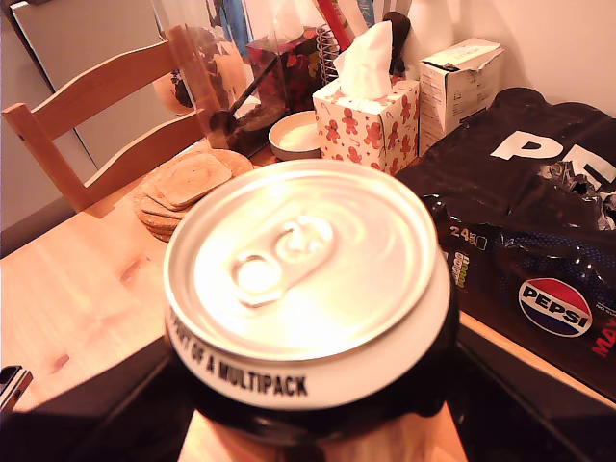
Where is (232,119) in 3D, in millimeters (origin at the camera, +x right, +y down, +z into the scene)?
(-140, -194, 743)

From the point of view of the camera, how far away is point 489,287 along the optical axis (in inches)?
16.17

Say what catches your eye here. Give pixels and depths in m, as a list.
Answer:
- top can [306, 279]: 0.075 m

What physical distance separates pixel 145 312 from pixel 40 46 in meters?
1.430

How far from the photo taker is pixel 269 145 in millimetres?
723

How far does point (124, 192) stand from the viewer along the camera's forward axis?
72.3 cm

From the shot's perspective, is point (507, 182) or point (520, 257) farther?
point (507, 182)

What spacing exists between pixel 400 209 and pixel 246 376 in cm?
4.4

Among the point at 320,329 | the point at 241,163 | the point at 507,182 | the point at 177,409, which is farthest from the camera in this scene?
the point at 241,163

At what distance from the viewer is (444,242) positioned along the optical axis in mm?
425

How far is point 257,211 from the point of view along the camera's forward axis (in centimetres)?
9.1

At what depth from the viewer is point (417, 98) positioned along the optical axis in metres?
0.592

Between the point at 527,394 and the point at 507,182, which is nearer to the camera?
the point at 527,394

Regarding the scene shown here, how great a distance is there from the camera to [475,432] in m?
0.103

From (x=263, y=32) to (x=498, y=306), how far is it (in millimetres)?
634

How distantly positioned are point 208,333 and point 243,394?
0.011 m

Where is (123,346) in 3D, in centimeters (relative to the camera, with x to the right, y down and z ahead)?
(-21.6, 12.7, 49.5)

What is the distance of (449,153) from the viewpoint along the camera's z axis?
1.546 feet
